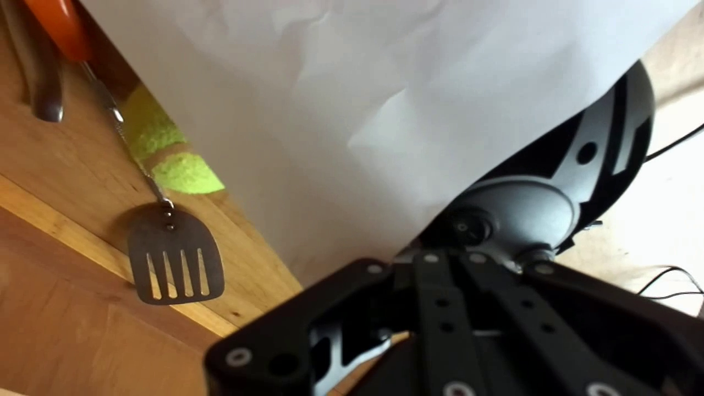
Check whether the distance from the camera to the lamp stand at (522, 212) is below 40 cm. Yes.
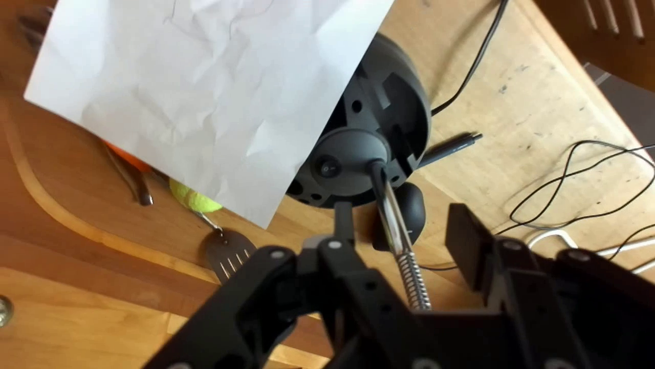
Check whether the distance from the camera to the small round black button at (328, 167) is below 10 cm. No.
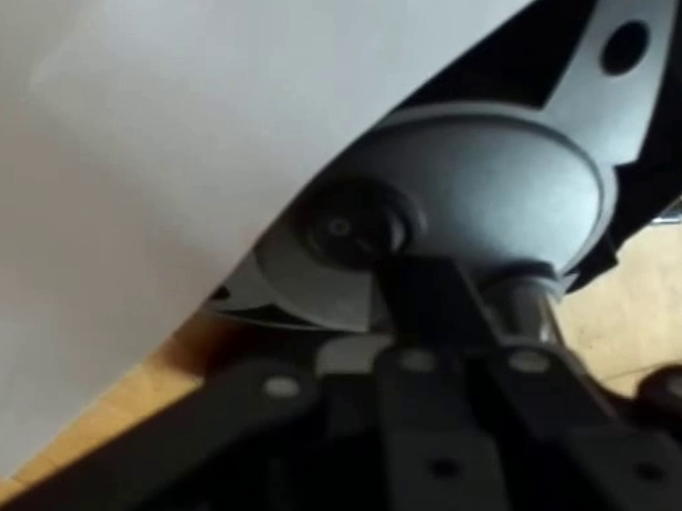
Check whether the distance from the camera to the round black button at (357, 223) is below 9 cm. No.
